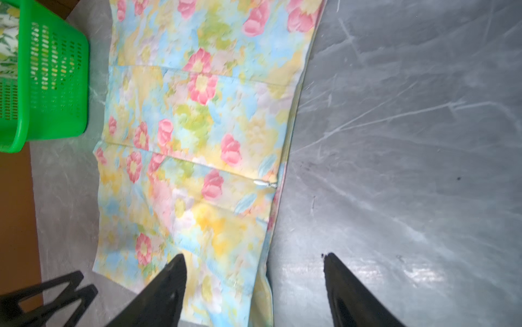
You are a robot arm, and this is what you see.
Operator: To slide the green basket at pixel (42,100) toward the centre of the photo, which side of it should I push, right or left?
Options: left | right
Robot: left
Operator: In photo terms, if a rope tied to the green basket at pixel (42,100) is pulled leftwards, does the green basket at pixel (42,100) move toward the centre or away from the centre?
Options: toward the centre | away from the centre
Robot: away from the centre
